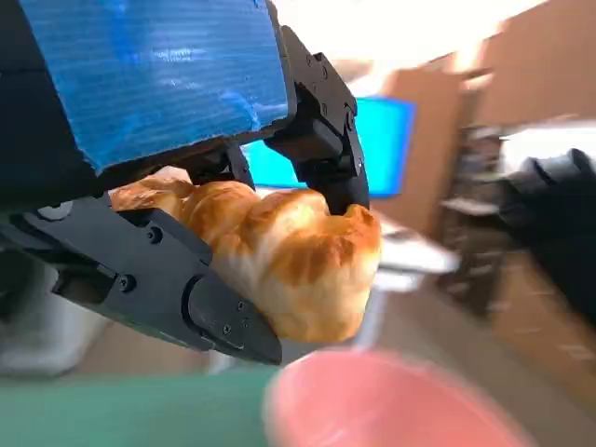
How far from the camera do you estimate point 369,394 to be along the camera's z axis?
357 mm

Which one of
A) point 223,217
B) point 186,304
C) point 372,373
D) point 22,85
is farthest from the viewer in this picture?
point 372,373

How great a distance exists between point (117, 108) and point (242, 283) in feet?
0.268

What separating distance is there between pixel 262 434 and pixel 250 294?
30.7 cm

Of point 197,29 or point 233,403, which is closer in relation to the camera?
point 197,29

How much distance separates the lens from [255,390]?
43.3cm

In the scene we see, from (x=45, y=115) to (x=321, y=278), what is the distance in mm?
93

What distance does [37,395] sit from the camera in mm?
354

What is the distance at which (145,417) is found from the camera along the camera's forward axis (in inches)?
14.01

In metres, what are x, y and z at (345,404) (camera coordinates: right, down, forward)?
(0.047, 0.173, 0.351)

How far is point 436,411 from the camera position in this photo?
1.087ft

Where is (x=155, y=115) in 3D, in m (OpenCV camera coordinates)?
(-0.023, -0.018, 0.059)

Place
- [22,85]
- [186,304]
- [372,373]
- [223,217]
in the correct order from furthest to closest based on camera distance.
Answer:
[372,373] → [223,217] → [186,304] → [22,85]

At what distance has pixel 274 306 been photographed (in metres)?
0.128

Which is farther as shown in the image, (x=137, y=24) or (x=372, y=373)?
(x=372, y=373)

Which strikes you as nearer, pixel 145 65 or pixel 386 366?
pixel 145 65

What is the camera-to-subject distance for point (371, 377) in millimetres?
362

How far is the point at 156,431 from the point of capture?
34.2cm

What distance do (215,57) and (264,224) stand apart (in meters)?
0.068

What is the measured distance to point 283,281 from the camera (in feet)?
0.414

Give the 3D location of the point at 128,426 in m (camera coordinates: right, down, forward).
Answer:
(-0.159, 0.189, 0.341)

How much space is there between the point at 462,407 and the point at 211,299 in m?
0.311
